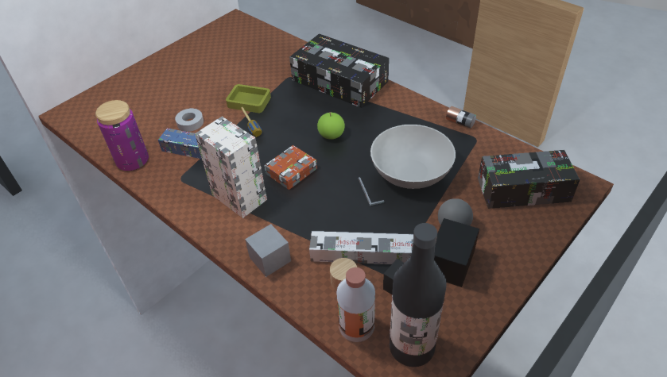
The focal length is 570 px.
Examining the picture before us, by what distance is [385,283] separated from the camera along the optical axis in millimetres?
1015

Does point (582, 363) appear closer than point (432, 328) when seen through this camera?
No

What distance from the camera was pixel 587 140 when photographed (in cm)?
264.0

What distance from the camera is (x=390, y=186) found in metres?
1.210

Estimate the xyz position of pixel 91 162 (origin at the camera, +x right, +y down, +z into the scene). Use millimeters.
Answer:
(-560, -61, 1326)

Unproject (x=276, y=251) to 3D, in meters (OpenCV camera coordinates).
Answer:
(-0.104, 0.115, 1.038)

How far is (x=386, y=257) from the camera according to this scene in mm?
1056

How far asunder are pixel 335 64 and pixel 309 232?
475 millimetres

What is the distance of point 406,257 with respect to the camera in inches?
41.41

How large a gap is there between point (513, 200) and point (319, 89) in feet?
1.857

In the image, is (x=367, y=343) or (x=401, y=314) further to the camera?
(x=367, y=343)

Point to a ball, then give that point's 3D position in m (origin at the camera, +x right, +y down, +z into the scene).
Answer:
[455,212], at (0.229, 0.045, 1.071)

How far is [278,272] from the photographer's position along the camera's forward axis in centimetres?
106.9

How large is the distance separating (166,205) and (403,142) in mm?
527

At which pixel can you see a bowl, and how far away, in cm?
[412,155], 126.2 cm

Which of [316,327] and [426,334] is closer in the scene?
[426,334]

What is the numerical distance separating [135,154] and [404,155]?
588 millimetres

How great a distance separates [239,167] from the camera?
3.542ft

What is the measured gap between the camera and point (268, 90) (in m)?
1.425

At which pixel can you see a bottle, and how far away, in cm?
(356, 305), 88.7 cm
